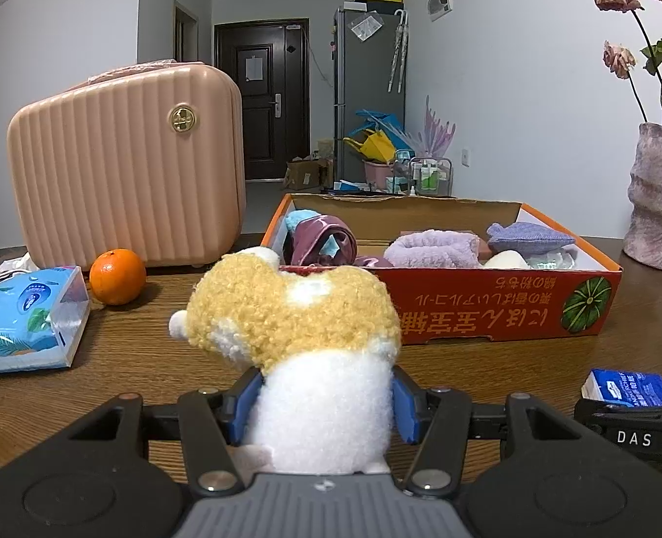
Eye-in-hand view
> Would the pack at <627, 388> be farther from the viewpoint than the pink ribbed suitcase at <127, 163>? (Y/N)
N.
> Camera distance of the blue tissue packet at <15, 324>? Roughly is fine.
213 millimeters.
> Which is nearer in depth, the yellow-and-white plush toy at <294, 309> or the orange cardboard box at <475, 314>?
I'd say the yellow-and-white plush toy.
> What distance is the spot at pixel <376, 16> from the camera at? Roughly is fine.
About 2391 millimeters.
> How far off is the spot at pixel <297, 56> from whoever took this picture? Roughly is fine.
The depth is 4005 millimeters.
